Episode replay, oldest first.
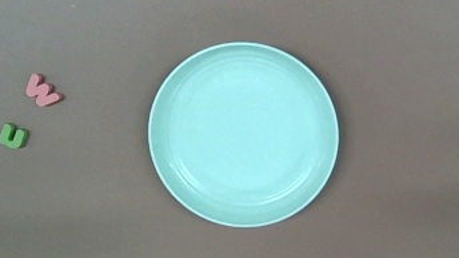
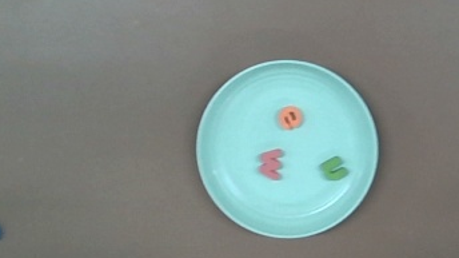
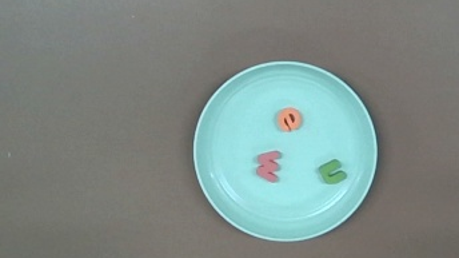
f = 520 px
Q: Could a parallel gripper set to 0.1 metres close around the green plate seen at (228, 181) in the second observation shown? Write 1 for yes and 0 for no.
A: 0
